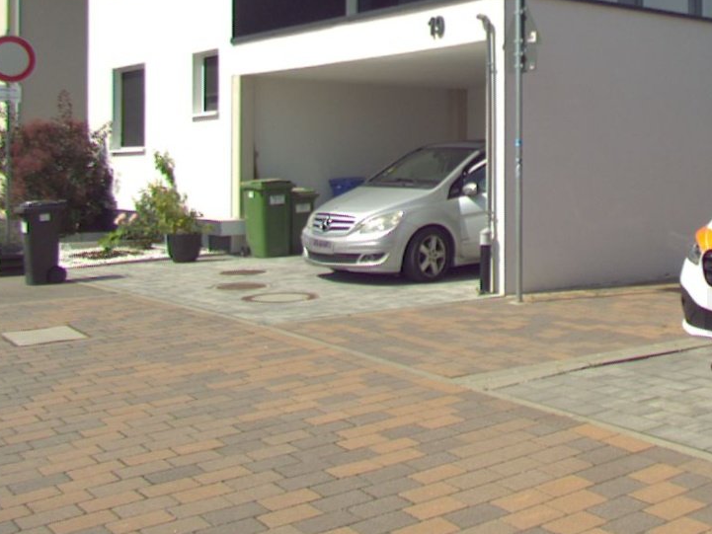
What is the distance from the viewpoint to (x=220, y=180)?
49.0 feet

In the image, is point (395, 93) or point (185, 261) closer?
point (185, 261)

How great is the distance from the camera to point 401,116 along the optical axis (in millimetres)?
16310

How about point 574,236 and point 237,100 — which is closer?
point 574,236

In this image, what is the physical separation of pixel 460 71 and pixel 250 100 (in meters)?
3.34

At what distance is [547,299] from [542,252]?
1.59 feet

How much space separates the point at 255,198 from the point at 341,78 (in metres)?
2.04

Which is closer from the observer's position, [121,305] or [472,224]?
[121,305]

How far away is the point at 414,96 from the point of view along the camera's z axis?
16.4 m

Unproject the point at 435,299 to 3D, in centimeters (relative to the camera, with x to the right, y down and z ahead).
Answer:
(80, 32, 991)

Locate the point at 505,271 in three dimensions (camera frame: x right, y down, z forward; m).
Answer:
(1.50, 0.06, 9.87)

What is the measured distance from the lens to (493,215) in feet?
32.4

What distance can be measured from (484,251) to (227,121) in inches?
209

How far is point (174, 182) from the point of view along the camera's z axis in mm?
16343

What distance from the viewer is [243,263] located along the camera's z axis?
1421cm

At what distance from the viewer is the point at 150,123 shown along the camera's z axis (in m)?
17.1

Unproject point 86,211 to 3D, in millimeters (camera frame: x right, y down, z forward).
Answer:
(-4765, -1011, 18673)

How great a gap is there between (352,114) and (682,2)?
571 cm

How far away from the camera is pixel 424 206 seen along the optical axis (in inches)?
427

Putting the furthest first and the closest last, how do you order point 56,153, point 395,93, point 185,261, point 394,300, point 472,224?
1. point 56,153
2. point 395,93
3. point 185,261
4. point 472,224
5. point 394,300

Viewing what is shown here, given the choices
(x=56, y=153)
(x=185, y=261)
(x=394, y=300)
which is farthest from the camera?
(x=56, y=153)

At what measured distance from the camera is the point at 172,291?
11.1m

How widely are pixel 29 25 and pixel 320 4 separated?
11174 mm
